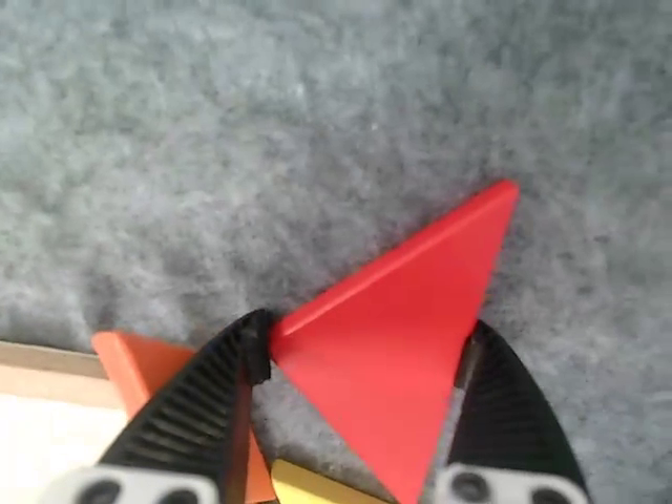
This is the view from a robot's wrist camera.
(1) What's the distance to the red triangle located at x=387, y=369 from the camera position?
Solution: 12.0 cm.
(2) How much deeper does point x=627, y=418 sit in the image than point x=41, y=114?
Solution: 2.1 cm.
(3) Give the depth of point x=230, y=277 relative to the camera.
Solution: 11.7 cm.
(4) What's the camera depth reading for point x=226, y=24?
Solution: 9.5 cm.
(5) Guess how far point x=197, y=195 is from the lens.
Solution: 10.9 cm.
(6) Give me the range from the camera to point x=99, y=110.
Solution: 10.3 cm.
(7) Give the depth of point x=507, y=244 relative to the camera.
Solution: 10.9 cm.
